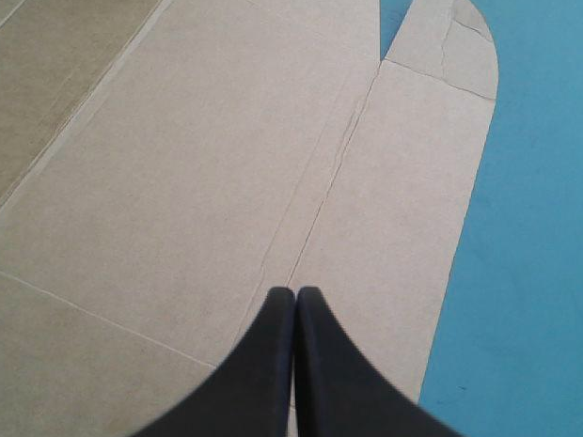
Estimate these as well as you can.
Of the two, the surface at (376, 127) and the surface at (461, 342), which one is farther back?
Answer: It's the surface at (376, 127).
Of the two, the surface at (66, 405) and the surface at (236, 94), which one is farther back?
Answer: It's the surface at (236, 94).
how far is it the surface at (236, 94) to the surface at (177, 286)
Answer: Best guess: 6.0 inches.
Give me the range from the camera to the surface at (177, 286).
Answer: It's 11.6 inches away.
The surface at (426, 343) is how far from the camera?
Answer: It's about 11.9 inches away.
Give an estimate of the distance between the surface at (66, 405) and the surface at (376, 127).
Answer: I'd say 10.9 inches.
